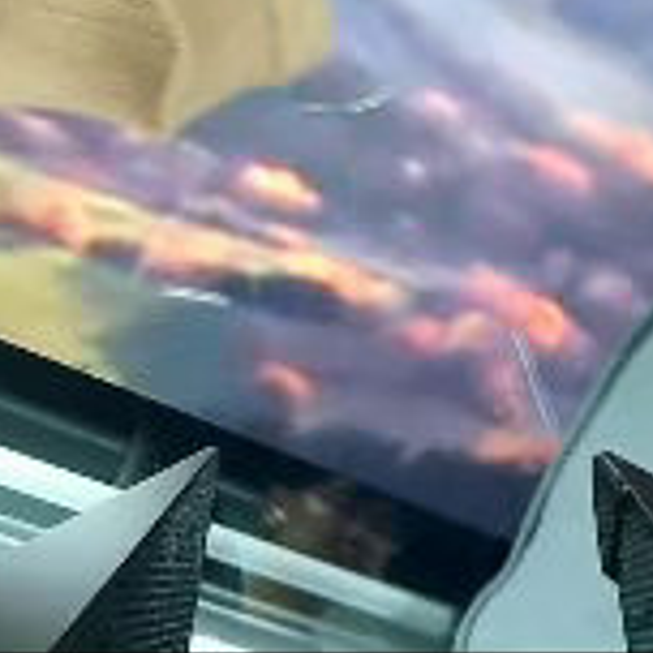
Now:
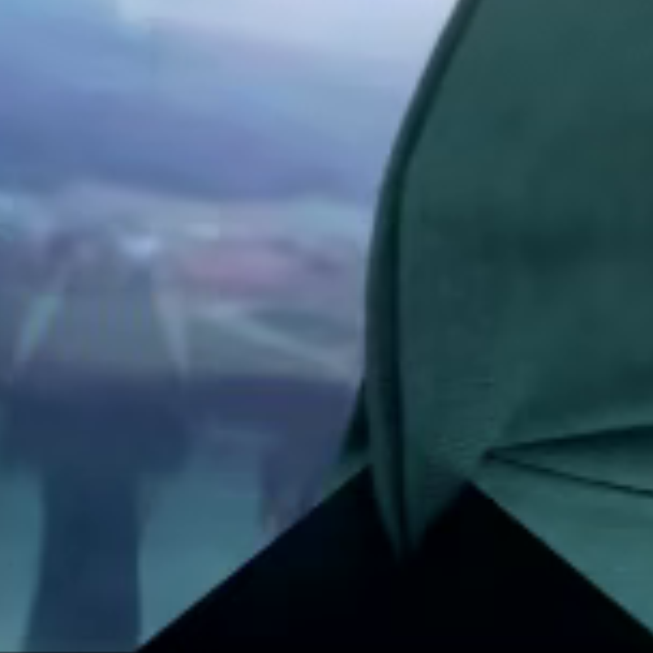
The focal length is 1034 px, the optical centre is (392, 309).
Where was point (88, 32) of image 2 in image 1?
out of view
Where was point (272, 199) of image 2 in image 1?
out of view
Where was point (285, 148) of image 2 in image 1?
out of view
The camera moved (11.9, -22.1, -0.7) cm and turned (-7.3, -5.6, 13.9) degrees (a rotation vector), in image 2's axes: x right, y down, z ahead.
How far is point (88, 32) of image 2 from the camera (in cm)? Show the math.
Match in image 1: out of view, so can't triangulate
Depth by eye ≈ 16.8 cm
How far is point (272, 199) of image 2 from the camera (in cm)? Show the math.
Match in image 1: out of view, so can't triangulate
Depth by eye ≈ 19.1 cm
